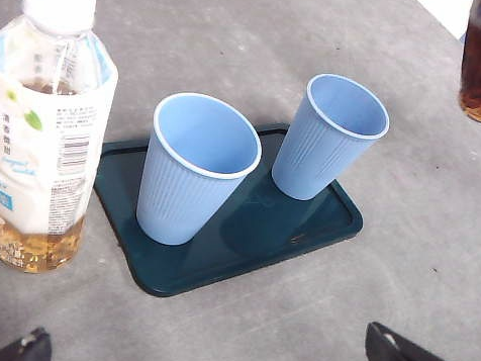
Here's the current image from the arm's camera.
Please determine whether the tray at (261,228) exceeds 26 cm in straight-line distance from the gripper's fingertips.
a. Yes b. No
a
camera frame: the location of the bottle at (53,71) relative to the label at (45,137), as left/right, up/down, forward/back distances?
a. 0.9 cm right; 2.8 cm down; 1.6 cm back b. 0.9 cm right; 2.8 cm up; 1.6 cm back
b
